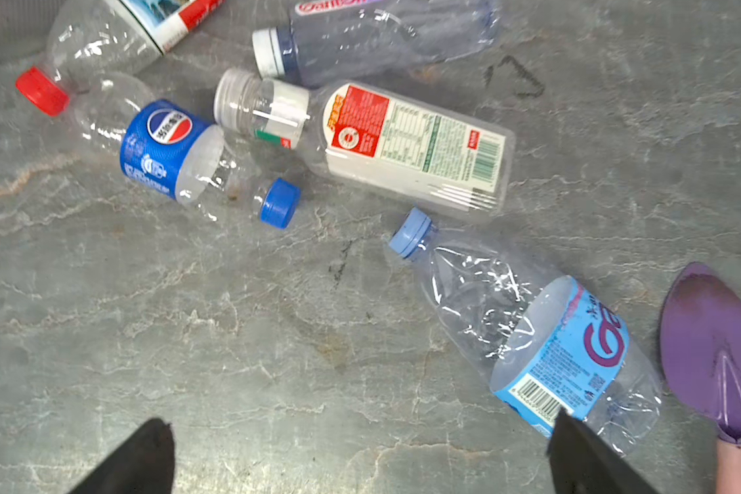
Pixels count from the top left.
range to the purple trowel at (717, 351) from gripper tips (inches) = 13.2
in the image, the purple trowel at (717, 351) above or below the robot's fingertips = above
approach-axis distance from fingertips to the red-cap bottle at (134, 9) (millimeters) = 271
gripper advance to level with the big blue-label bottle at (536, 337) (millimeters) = 147
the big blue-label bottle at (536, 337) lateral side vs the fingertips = right
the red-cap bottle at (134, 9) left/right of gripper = left
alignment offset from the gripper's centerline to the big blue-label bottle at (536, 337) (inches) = right: 4.4; down: 4.5
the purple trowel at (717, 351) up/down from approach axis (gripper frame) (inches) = down: 5.7
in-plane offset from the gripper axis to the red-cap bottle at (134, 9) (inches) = left: 6.1; up: 2.1
